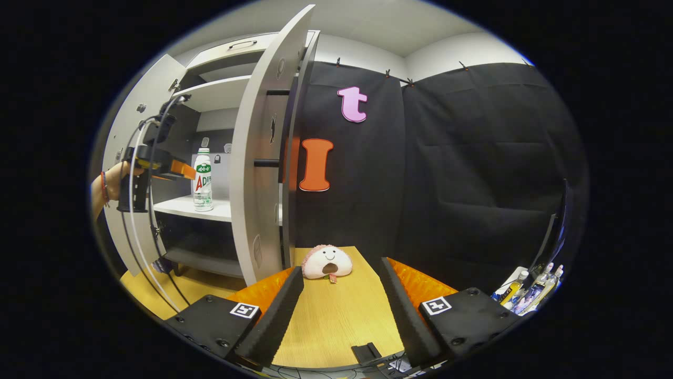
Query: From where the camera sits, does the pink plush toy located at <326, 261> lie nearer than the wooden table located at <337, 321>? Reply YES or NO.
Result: NO
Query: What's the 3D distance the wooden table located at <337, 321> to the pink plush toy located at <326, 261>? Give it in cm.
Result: 29.0
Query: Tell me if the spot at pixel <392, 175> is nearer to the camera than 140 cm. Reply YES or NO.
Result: YES
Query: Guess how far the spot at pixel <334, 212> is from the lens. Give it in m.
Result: 0.951
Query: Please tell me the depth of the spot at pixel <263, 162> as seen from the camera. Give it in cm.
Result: 16.6
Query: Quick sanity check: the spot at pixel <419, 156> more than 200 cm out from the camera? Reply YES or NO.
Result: NO
